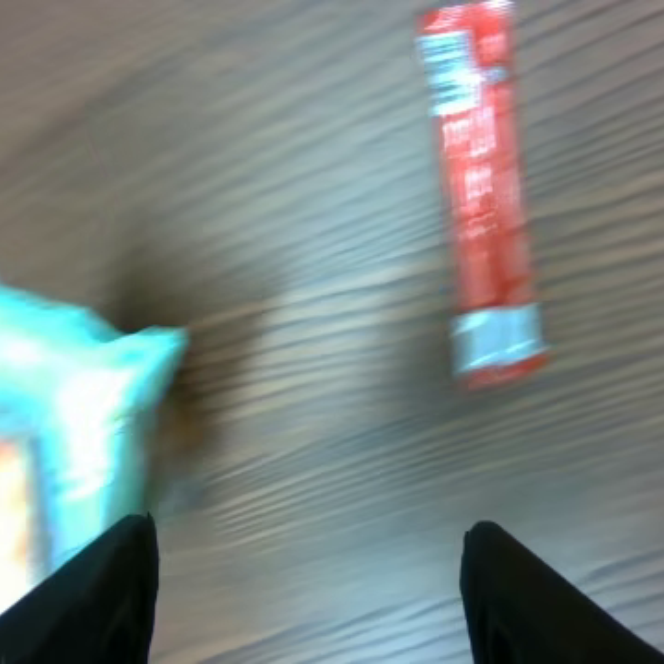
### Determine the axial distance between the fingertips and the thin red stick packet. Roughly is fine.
Approx. 20 cm.

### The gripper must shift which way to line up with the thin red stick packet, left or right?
Right.

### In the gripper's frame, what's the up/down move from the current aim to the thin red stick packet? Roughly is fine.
8 cm up.

